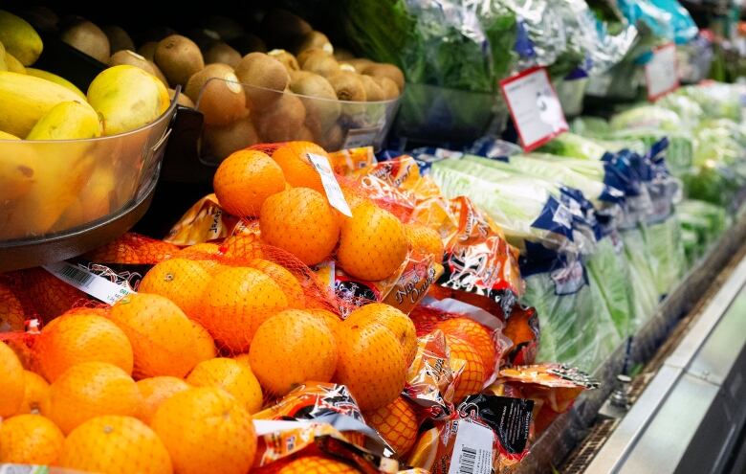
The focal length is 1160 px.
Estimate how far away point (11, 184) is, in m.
0.907
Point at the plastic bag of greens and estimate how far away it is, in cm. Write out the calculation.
Position in the image: (567, 311)
Edge pixels: (534, 247), (597, 367)
Span in the image = √((597 − 534)² + (367 − 247)²) = 136 px
True span ≈ 16.2 cm
Depth = focal length × true span ÷ span in the image = 1160 × 16.2 ÷ 136 = 138.2 cm
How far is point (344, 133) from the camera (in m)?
1.300
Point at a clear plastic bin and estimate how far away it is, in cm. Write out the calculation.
Position in the image: (294, 122)
Edge pixels: (204, 125), (393, 118)
Span in the image = √((393 − 204)² + (125 − 118)²) = 189 px
True span ≈ 20.2 cm
Depth = focal length × true span ÷ span in the image = 1160 × 20.2 ÷ 189 = 124.0 cm
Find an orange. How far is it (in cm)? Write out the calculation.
Position in the image: (161, 335)
Edge pixels: (117, 303), (198, 363)
Span in the image = √((198 − 117)² + (363 − 303)²) = 101 px
True span ≈ 8.2 cm
Depth = focal length × true span ÷ span in the image = 1160 × 8.2 ÷ 101 = 94.2 cm
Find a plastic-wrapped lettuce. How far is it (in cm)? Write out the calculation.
Position in the image: (516, 203)
Edge pixels: (434, 163), (591, 241)
Span in the image = √((591 − 434)² + (241 − 163)²) = 175 px
True span ≈ 21.3 cm
Depth = focal length × true span ÷ span in the image = 1160 × 21.3 ÷ 175 = 141.2 cm
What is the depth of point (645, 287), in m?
1.677
